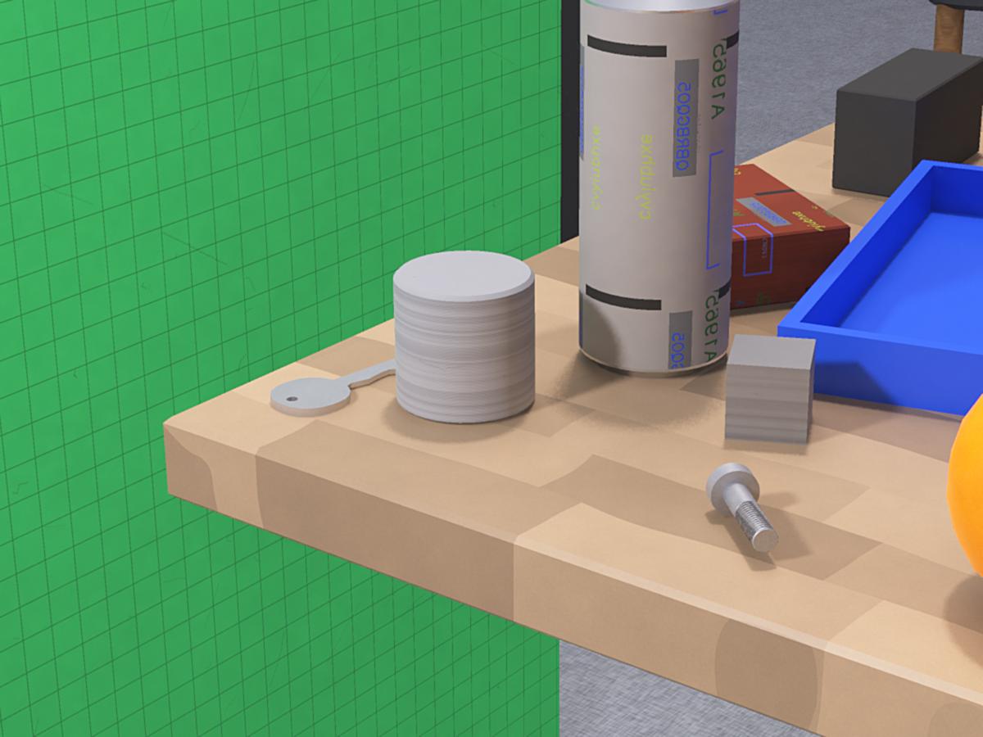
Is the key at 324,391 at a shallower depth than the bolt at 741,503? no
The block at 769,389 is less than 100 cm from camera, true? yes
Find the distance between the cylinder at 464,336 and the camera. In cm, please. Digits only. 70.7
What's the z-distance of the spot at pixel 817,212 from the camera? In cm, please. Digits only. 83.3
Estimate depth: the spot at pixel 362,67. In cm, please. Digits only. 130.4
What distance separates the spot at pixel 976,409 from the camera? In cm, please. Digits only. 58.7
